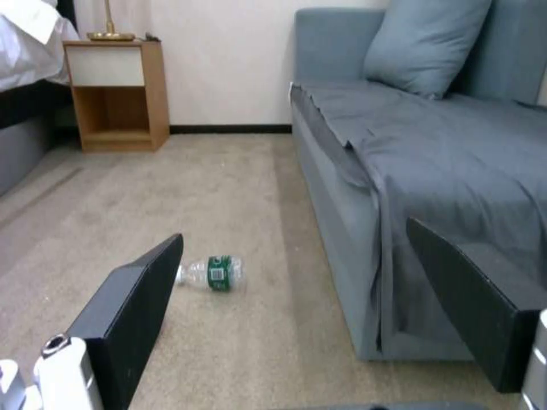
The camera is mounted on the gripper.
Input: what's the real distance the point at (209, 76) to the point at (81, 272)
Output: The distance is about 127.7 centimeters.
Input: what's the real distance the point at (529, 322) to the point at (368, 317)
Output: The distance is about 46.8 centimeters.
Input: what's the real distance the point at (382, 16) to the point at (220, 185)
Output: The distance is about 116.0 centimeters.
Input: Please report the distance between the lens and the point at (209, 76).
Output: 179.5 centimeters from the camera.
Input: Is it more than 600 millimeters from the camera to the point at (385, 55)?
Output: Yes
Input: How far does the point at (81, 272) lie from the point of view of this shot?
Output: Approximately 76.9 centimeters.
